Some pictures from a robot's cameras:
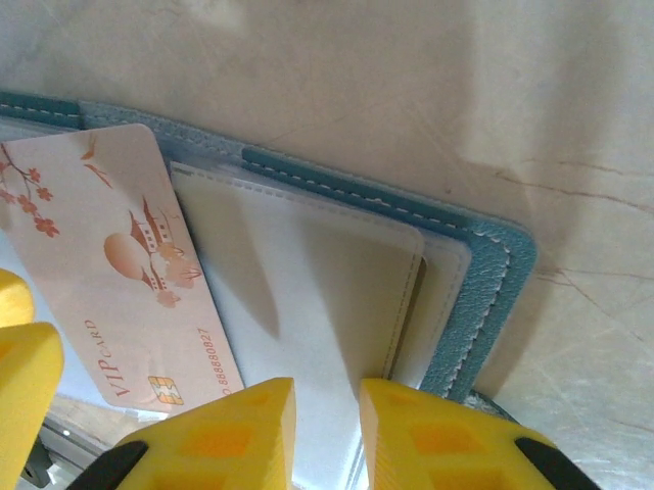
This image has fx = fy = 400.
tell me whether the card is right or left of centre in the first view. left
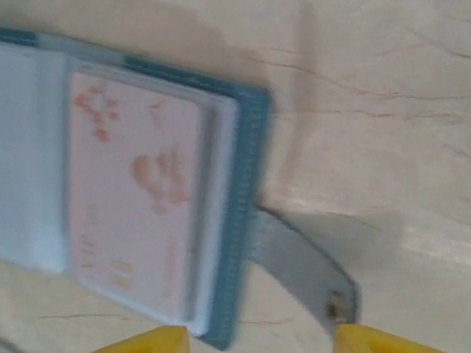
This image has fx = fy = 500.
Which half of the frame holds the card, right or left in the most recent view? left
